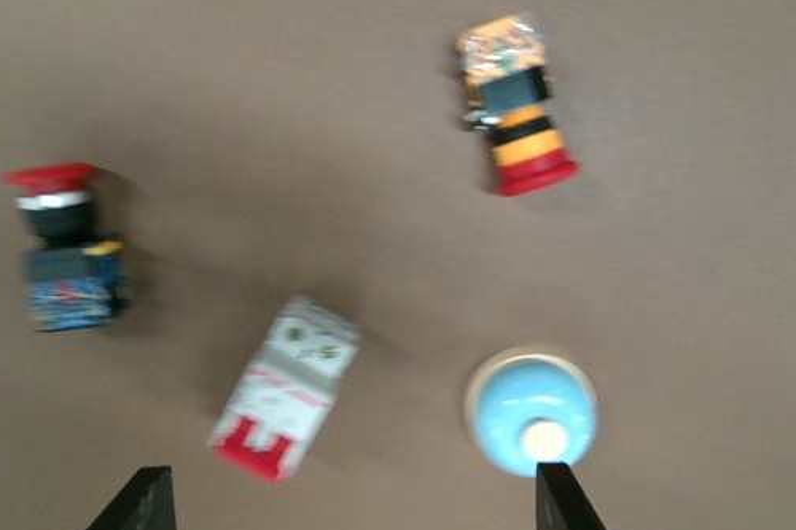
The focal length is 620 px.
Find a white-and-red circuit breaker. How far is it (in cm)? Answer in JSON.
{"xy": [287, 387], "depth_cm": 26.0}
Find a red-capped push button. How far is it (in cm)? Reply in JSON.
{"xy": [67, 249], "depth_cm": 28.3}
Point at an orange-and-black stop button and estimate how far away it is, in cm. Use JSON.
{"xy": [515, 105], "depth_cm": 27.3}
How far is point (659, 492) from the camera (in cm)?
33.4
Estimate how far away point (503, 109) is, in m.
0.274
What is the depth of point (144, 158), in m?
0.304
